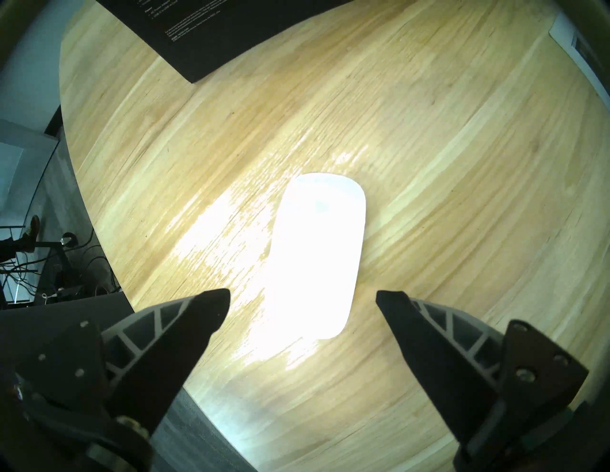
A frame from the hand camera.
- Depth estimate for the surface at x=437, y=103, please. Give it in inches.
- Roughly 6.0 in.
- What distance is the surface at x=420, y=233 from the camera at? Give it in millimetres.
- It's roughly 150 mm from the lens.
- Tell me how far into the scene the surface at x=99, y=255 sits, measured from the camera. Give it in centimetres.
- The camera is 112.4 cm from the surface at x=99, y=255.
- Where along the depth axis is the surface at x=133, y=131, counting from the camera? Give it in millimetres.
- Maybe 202 mm.
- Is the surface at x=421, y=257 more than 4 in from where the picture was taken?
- yes
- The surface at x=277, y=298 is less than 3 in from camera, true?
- no
